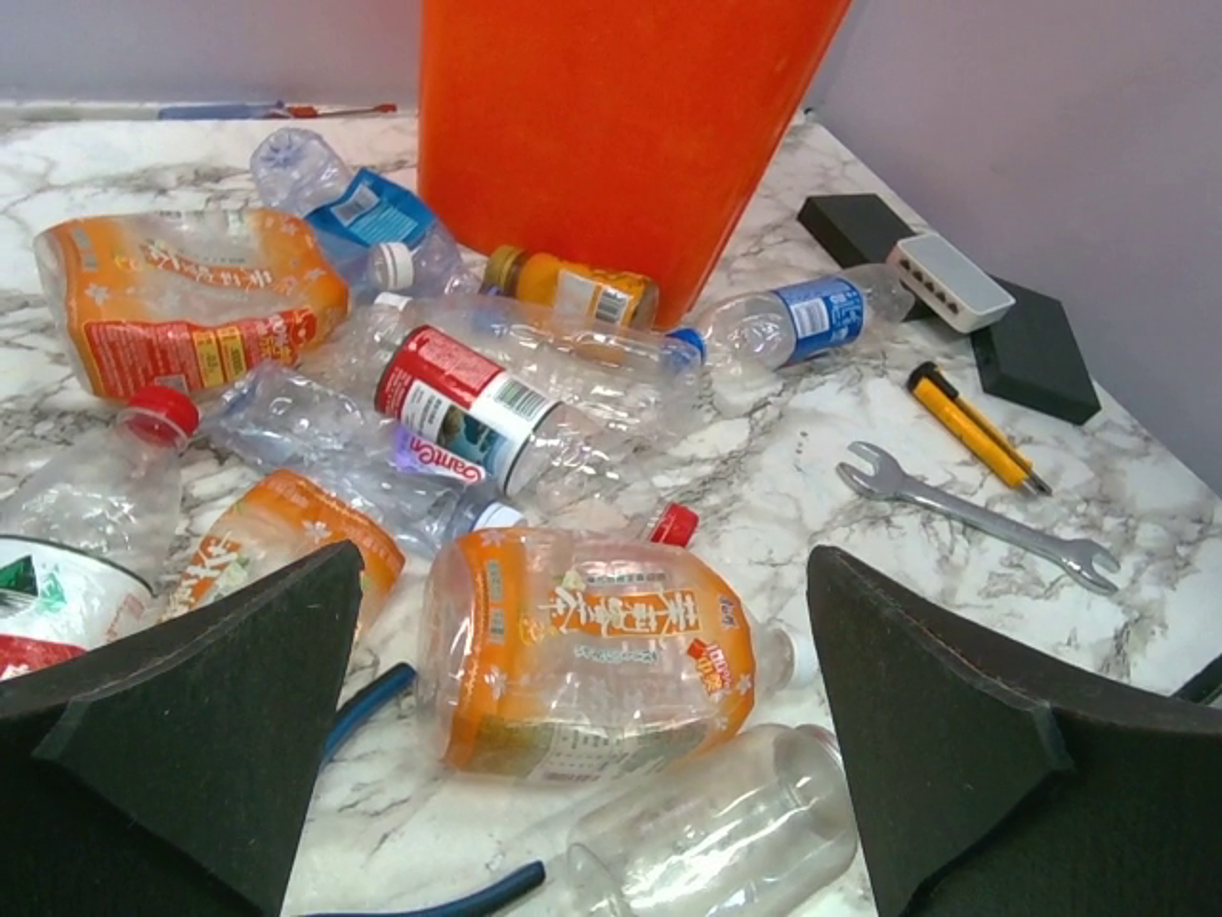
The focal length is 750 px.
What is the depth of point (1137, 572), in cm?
56.6
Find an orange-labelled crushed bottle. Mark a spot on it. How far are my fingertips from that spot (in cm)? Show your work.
Where the fingertips would meet: at (583, 563), depth ≈ 14.9 cm
Orange-labelled crushed bottle: at (592, 650), depth ≈ 33.2 cm
Forward = object depth − fingertip depth = 33.2 − 14.9 = 18.3 cm
Right of the fingertips ≈ -0.4 cm
Down from the fingertips ≈ 6.2 cm
Total distance = √(forward² + right² + down²) = √(18.3² + (-0.4)² + 6.2²) = 19.3 cm
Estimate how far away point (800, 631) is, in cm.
44.8
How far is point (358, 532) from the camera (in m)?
0.36
